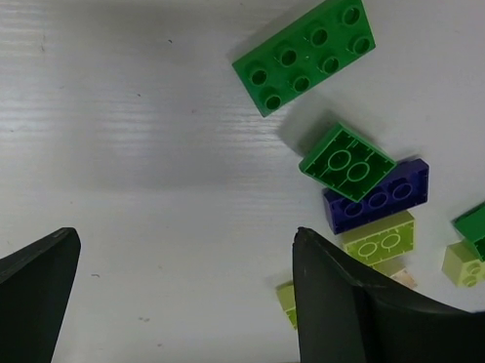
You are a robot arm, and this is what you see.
In a top-bottom mirrored copy of this photo, which side shows the small green brick at 387,238, right or left?
Answer:
right
Could the gripper sweep through the whole left half of the photo and hit the long dark green lego at 331,36?
Answer:
no
